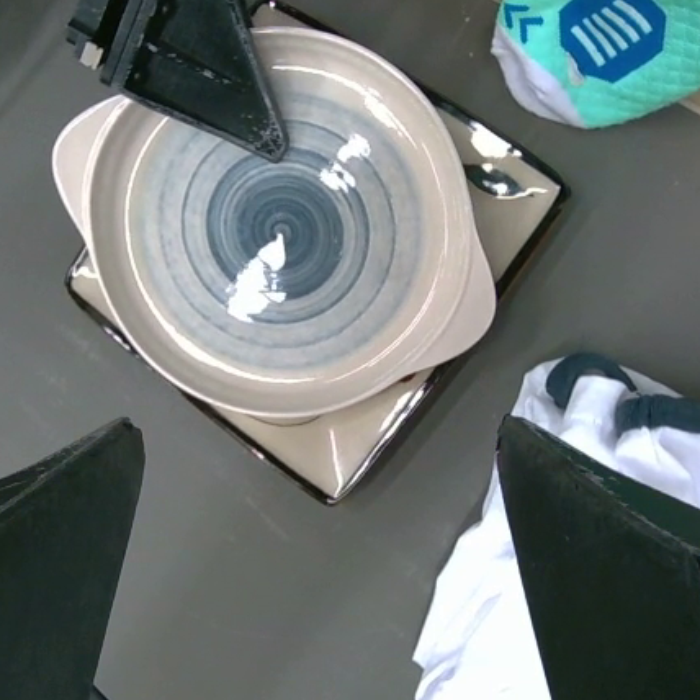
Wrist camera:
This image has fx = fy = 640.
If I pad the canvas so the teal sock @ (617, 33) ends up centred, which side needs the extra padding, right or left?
right
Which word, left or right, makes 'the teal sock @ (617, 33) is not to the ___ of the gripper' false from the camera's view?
right
